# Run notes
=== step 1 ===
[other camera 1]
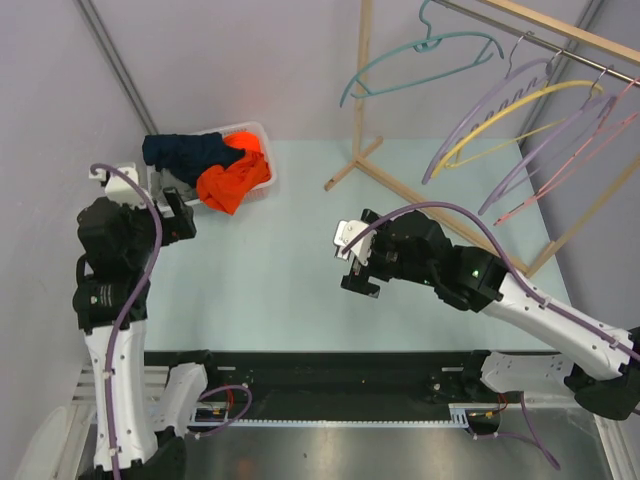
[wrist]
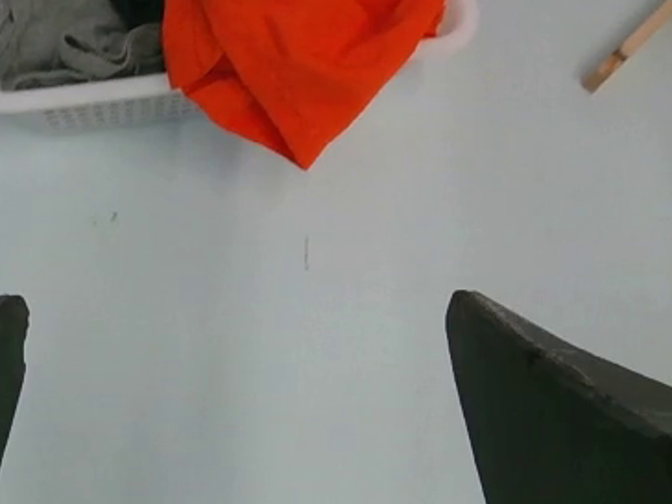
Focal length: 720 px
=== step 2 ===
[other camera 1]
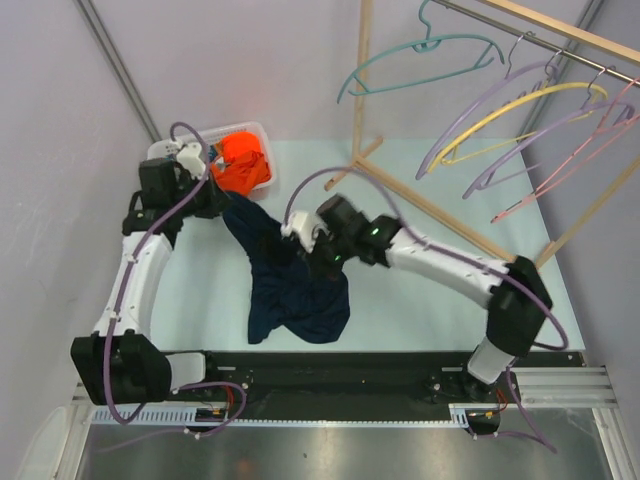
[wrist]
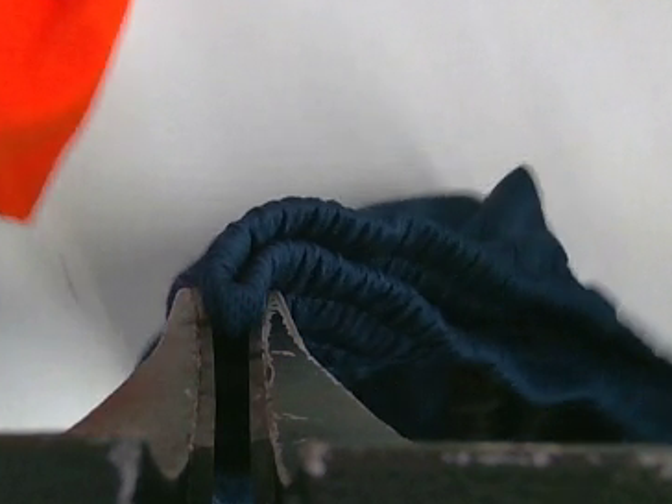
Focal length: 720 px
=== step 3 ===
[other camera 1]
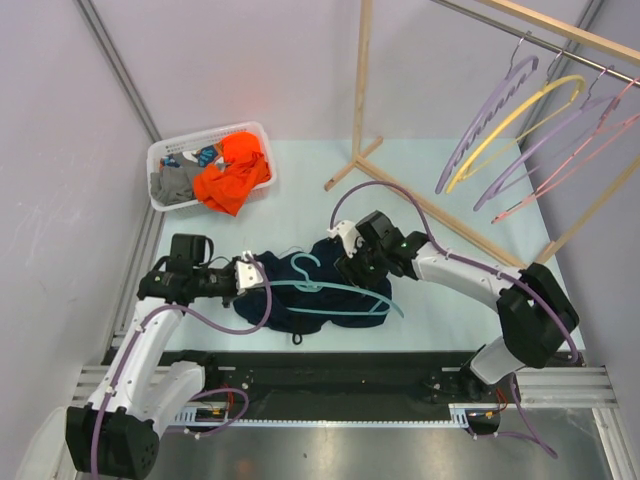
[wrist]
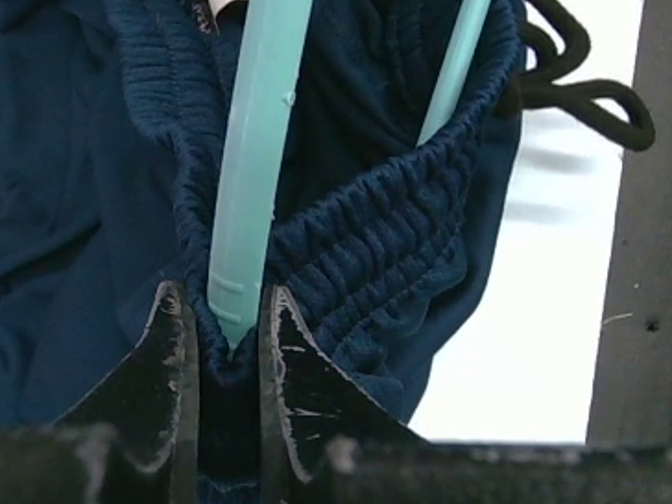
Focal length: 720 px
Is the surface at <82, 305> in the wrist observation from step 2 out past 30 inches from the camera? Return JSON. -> {"estimate": false}
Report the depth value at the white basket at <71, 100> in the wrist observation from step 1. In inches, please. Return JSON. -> {"estimate_in": 16.1}
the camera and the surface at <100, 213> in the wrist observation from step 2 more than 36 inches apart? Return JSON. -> {"estimate": false}
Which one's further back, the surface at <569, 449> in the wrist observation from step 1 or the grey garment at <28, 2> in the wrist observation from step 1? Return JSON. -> {"estimate": "grey garment at <28, 2> in the wrist observation from step 1"}
